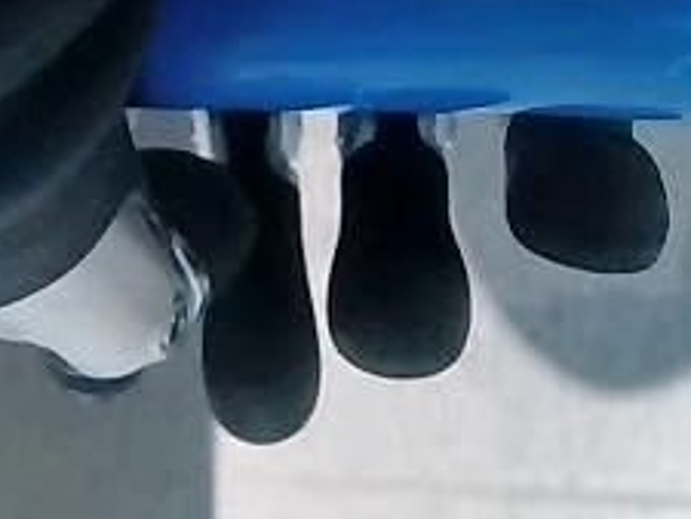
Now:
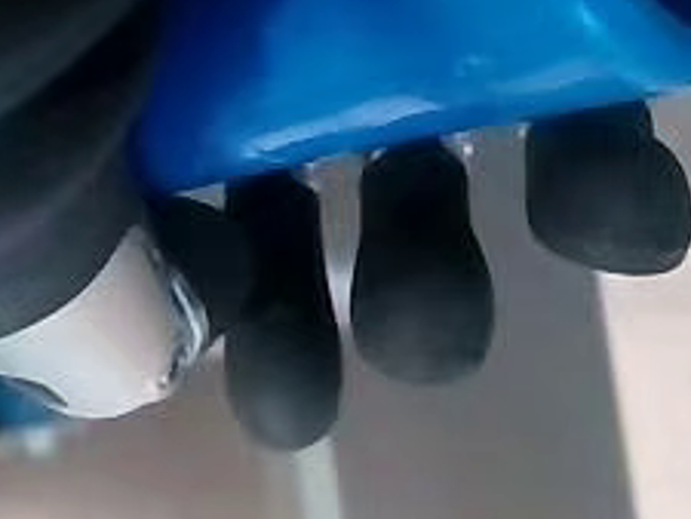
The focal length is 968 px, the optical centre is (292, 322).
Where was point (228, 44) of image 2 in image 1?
on the gripper
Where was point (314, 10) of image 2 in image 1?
moved
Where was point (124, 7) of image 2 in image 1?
on the gripper
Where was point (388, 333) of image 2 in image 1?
moved
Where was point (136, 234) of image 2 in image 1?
on the gripper
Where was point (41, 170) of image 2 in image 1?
on the gripper
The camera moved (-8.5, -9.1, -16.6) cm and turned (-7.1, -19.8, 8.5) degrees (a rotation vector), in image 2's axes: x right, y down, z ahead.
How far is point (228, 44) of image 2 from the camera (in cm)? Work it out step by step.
Match in image 1: it moves with the camera, so can't triangulate
Estimated depth ≈ 9.4 cm
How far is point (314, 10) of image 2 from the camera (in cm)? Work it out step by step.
Match in image 1: it moved, so can't triangulate
Estimated depth ≈ 8.6 cm
